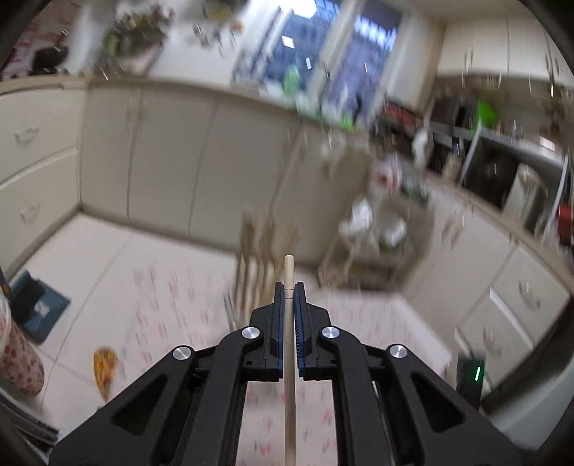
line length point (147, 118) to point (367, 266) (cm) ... 128.7
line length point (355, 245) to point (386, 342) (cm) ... 60.6
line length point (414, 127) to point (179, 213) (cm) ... 146.5
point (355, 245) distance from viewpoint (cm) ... 92.8
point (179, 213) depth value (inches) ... 39.7
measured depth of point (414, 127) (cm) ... 111.1
